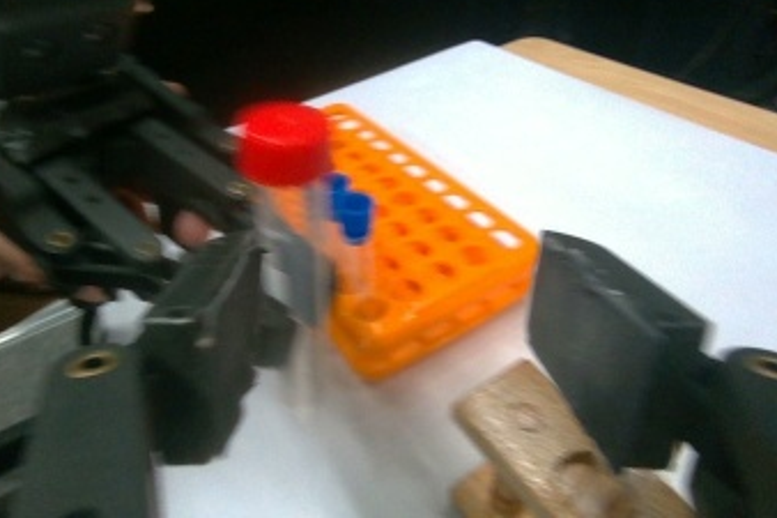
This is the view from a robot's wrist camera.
The Euclidean distance from the orange rack near (454, 249) to the red cap near (283, 141) measures 8 in.
The camera sees the red cap near (283, 141) at a depth of 4 in.
